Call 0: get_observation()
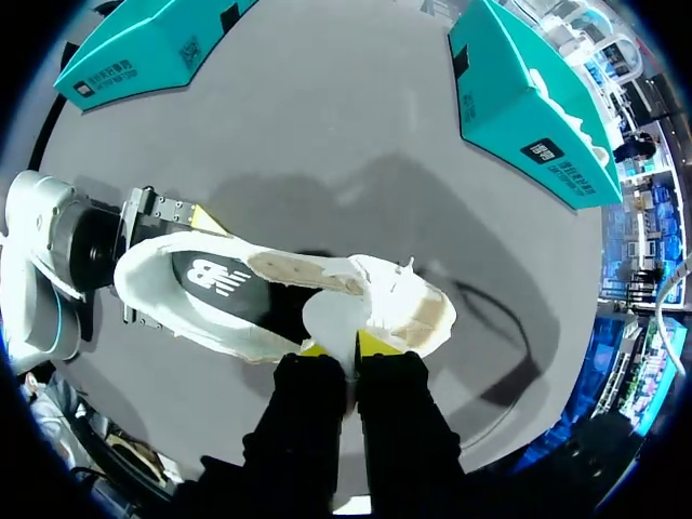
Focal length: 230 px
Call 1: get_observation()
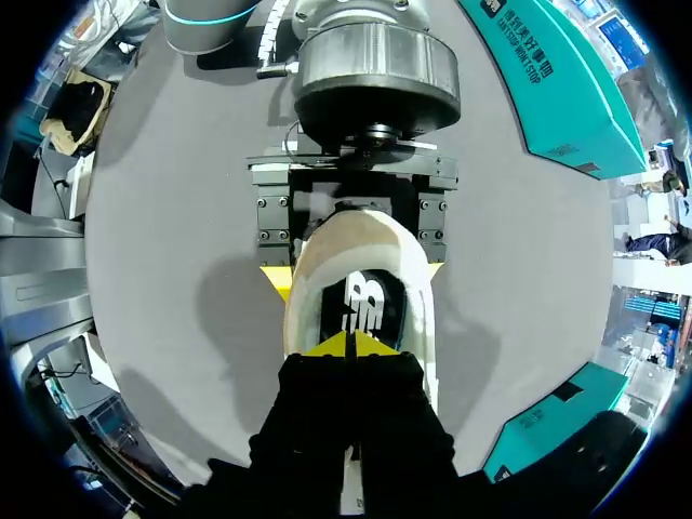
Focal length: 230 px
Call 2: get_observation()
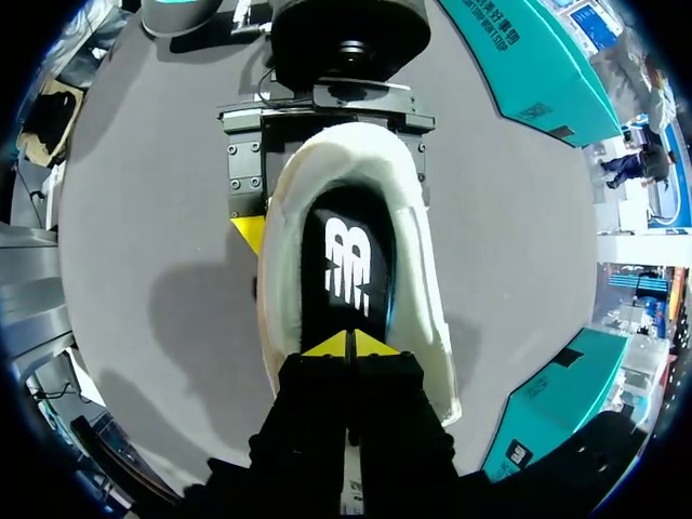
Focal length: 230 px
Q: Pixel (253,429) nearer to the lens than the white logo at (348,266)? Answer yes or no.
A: no
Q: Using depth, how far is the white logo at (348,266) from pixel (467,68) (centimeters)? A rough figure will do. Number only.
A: 31
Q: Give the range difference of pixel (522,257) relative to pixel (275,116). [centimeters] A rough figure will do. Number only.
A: 11
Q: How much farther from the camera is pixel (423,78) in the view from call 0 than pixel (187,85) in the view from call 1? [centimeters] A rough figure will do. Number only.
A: 9
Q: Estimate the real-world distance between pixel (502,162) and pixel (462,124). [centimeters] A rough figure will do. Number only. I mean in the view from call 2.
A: 7
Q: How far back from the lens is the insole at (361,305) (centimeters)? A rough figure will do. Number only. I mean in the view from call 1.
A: 15
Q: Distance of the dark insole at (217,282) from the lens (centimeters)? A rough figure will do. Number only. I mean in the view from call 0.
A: 17
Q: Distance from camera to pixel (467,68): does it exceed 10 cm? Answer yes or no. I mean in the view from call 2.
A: yes
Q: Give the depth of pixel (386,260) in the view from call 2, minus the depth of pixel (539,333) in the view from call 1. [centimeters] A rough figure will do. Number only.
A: -8
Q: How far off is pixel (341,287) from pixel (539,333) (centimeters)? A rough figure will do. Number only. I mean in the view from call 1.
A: 28
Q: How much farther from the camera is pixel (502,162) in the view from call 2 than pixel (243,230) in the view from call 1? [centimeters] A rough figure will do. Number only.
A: 3
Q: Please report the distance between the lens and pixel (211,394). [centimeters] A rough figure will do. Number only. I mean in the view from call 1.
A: 18
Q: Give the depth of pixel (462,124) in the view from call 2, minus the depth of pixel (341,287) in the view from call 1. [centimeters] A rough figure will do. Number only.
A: 5
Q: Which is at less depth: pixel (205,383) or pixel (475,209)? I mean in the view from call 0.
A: pixel (205,383)
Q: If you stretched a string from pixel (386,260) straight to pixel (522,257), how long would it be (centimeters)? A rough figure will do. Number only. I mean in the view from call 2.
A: 21
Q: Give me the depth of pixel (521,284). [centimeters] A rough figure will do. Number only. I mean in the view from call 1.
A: 21
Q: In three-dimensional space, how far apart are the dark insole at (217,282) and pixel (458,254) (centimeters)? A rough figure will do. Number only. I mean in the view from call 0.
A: 26
